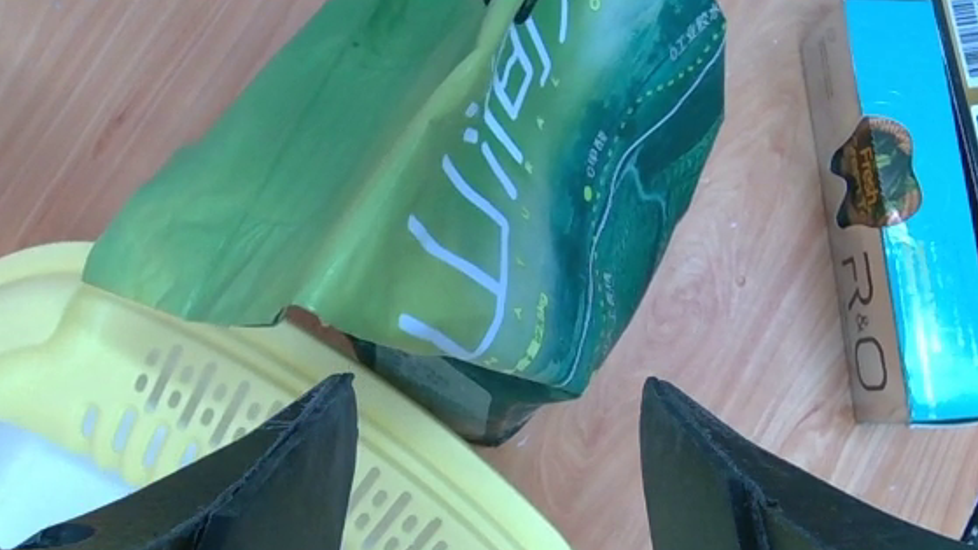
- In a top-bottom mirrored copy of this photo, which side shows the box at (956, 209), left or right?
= right
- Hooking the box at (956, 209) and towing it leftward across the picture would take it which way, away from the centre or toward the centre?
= toward the centre
